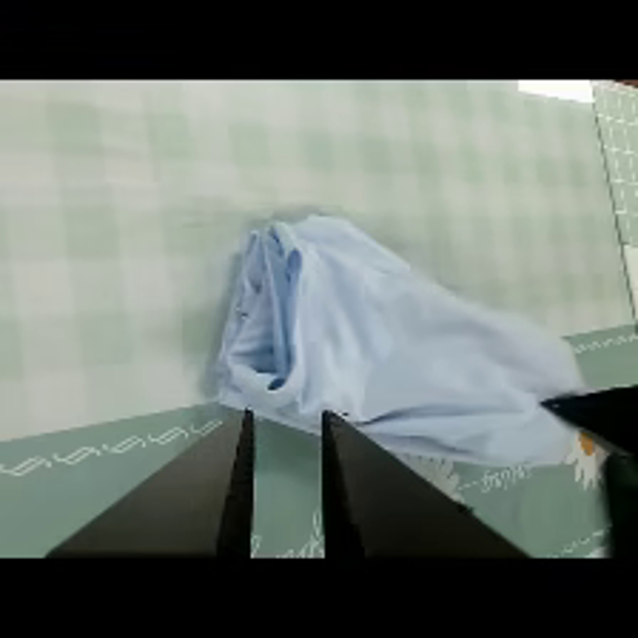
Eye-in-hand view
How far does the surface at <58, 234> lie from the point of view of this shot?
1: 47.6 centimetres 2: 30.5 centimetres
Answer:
1: 47.6 centimetres
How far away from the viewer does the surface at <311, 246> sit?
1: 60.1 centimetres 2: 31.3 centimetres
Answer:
1: 60.1 centimetres
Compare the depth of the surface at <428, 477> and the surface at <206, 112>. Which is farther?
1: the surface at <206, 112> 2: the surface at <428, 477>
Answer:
2: the surface at <428, 477>
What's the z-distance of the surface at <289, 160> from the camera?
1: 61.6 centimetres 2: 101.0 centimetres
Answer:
1: 61.6 centimetres
